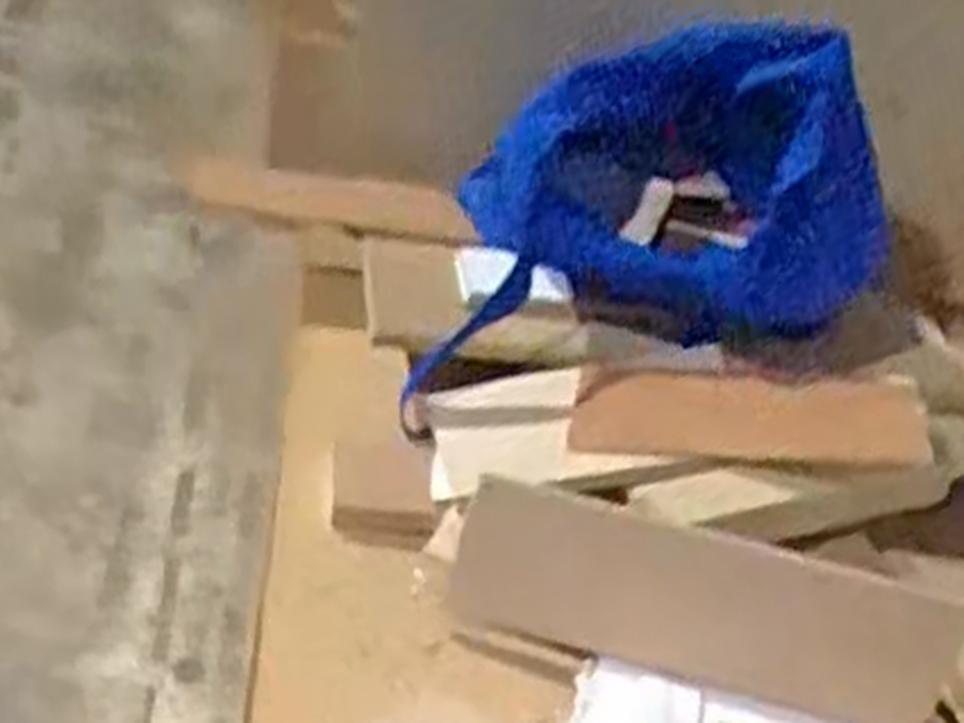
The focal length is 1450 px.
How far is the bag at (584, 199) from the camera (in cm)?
86.4
